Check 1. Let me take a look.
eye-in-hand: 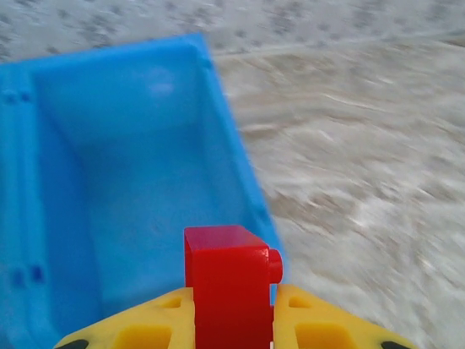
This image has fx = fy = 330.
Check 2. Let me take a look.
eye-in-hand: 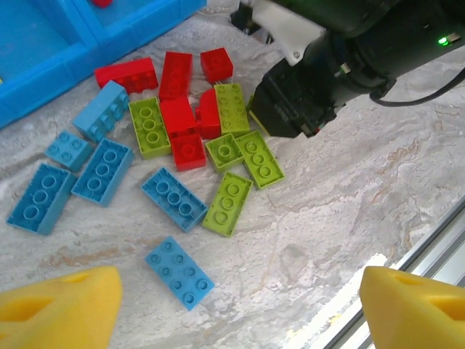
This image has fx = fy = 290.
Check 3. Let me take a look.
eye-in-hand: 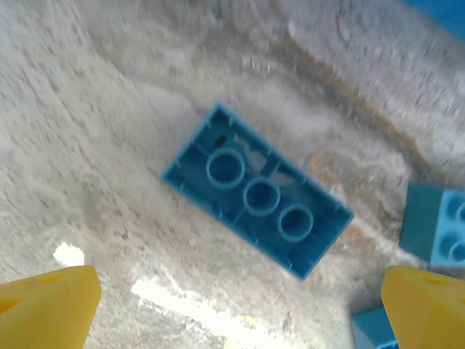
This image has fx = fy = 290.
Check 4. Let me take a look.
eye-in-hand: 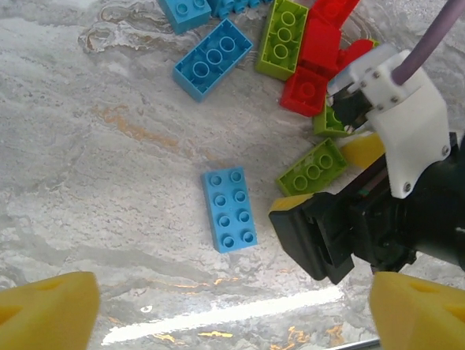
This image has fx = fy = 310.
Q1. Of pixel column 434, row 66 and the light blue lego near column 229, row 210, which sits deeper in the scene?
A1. pixel column 434, row 66

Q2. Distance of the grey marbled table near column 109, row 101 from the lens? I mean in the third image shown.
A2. 10.9cm

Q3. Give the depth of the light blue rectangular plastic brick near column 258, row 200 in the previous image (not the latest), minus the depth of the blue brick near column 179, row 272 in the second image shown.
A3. -15.2cm

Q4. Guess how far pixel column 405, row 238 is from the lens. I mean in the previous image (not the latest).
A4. 13.1cm

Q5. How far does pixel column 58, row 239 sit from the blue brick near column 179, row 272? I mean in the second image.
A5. 12.7cm

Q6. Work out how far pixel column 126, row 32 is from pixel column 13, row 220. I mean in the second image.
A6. 22.4cm

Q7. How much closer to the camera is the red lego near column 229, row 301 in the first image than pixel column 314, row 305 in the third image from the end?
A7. 20.2cm

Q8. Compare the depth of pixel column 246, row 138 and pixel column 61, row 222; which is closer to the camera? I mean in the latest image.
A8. pixel column 61, row 222

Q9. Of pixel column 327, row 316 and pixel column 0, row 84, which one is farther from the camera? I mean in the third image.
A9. pixel column 327, row 316

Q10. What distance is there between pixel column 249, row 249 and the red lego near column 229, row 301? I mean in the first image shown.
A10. 1.3cm

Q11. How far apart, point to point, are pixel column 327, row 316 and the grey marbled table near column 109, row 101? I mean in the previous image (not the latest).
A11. 13.4cm

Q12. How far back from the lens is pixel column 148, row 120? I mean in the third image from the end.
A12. 30.8cm

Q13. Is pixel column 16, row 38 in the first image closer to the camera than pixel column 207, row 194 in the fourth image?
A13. no

